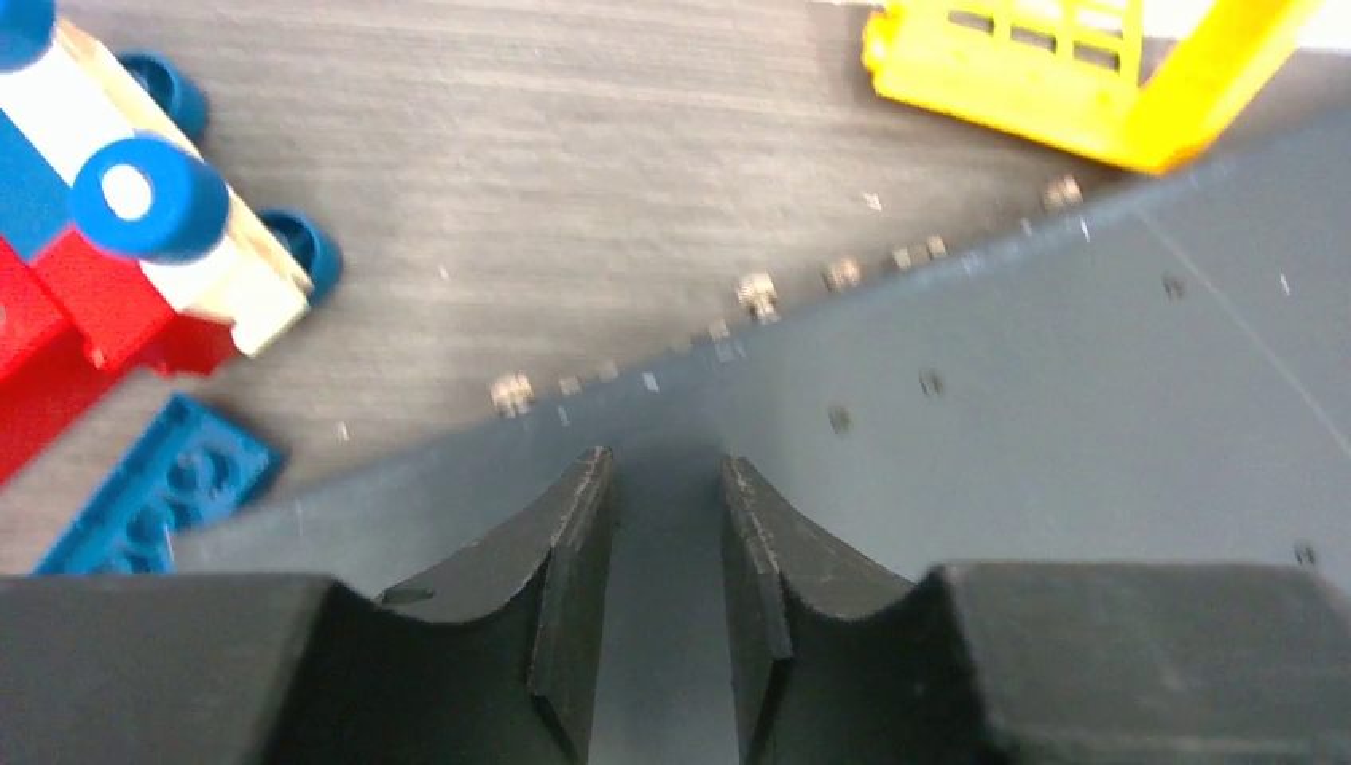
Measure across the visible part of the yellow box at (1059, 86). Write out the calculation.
Actual span ≈ 10.1 cm
Opposite edges: (873, 86), (1262, 86)
Span in the image = 1262 - 873 = 389 px
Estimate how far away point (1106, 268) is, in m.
0.17
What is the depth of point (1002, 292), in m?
0.16
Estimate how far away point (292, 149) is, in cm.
20.6
